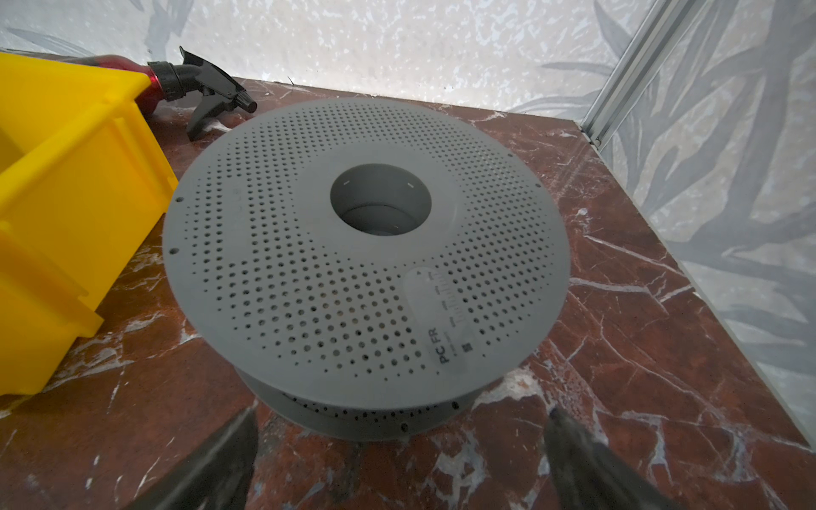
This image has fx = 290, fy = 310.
### After a left-right mirror of this image, would the part of the empty yellow bin located at (66, 199) sit in the left or right half?
right

### If this photo were mirrored horizontally, which would appear on the left, the red spray bottle located at (194, 84) or the grey perforated spool?
the grey perforated spool

### Moving the center of a region of interest from the red spray bottle located at (194, 84) over to the grey perforated spool, is the horizontal move to the left or right?
right

### In a camera coordinate system whose z axis points into the scene, would the grey perforated spool sit at a higher z than the red spray bottle located at (194, 84)?
no

